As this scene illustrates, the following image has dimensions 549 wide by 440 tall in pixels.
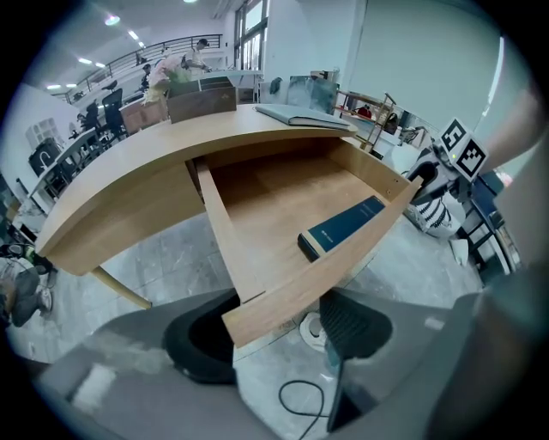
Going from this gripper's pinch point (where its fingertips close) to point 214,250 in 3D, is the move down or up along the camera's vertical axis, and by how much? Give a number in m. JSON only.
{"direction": "down", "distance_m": 0.058}

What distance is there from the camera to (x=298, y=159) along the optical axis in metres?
0.30

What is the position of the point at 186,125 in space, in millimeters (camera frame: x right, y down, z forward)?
(-194, -213, 203)

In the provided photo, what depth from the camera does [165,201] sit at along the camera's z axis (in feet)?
0.54

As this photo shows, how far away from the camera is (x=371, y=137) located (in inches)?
48.88

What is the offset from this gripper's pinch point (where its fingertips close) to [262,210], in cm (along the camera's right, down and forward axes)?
(-2.9, -7.2, 6.4)

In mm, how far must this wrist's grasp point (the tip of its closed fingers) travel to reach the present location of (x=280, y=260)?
42

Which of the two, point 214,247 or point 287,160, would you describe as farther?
point 214,247

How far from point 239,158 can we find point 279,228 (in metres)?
0.20

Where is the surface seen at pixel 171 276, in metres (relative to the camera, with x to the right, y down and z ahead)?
(-0.429, 0.213, 0.420)

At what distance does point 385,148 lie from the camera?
118.0 cm

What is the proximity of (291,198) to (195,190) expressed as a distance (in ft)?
0.53

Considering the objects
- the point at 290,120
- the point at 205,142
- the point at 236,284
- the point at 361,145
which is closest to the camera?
the point at 236,284

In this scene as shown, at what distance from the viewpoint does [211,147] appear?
0.13 m

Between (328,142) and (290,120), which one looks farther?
(328,142)

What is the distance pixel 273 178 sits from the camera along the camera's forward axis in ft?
0.70

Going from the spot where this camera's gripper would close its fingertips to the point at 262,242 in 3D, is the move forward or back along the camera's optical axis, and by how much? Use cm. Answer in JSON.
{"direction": "forward", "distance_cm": 5.0}

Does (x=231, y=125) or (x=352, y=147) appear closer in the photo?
(x=231, y=125)

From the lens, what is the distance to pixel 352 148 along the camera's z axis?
10.47 inches

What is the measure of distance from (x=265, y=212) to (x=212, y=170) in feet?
0.43

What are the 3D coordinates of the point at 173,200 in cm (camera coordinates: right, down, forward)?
(-16.6, -3.8, 17.4)

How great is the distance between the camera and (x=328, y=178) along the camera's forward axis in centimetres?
26.7

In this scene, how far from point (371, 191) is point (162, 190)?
1.305 ft

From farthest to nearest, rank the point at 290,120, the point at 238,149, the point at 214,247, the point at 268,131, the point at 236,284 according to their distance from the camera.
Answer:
1. the point at 214,247
2. the point at 238,149
3. the point at 290,120
4. the point at 268,131
5. the point at 236,284

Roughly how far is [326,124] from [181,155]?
0.24m

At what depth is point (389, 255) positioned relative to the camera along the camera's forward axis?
0.54 m

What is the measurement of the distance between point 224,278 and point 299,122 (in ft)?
1.69
